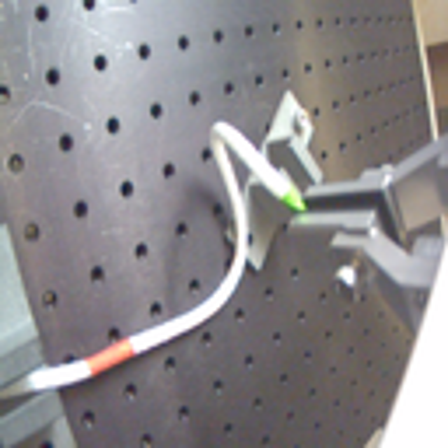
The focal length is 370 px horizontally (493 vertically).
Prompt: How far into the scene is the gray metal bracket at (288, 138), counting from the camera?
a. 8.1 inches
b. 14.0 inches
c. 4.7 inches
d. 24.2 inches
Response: a.

